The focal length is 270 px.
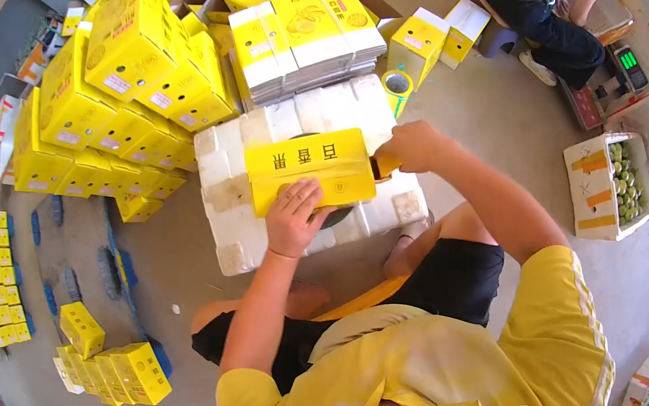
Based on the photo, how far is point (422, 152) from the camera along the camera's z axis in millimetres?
410

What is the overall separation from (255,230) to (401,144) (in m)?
0.440

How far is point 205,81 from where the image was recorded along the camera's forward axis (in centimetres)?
56.1

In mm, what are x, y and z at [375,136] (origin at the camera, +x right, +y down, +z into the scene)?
(130, -168, 666)

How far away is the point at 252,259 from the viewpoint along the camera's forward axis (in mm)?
693

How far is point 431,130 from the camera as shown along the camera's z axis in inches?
16.36

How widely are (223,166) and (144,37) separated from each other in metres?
0.431

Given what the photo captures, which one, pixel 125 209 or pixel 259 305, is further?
pixel 125 209

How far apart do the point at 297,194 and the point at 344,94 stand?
0.365 metres

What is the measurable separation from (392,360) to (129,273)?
1.239 meters

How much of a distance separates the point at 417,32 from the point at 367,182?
0.619m

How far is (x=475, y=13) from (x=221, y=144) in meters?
1.067

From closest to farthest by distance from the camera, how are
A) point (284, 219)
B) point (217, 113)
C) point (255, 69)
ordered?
point (284, 219)
point (255, 69)
point (217, 113)

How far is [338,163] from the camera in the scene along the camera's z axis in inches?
20.31

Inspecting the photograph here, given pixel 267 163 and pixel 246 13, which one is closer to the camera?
pixel 267 163

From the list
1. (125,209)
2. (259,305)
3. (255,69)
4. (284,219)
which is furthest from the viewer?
(125,209)

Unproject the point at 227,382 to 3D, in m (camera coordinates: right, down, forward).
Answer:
(-0.143, 0.263, 0.315)

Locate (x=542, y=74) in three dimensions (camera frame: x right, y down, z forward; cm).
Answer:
(101.0, -59.9, 83.4)

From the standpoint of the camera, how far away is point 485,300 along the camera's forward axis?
45.7 cm

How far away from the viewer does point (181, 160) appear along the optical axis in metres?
0.842

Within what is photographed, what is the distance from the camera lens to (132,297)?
0.982 meters

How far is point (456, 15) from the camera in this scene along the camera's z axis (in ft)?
2.422

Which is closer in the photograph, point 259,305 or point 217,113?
point 259,305
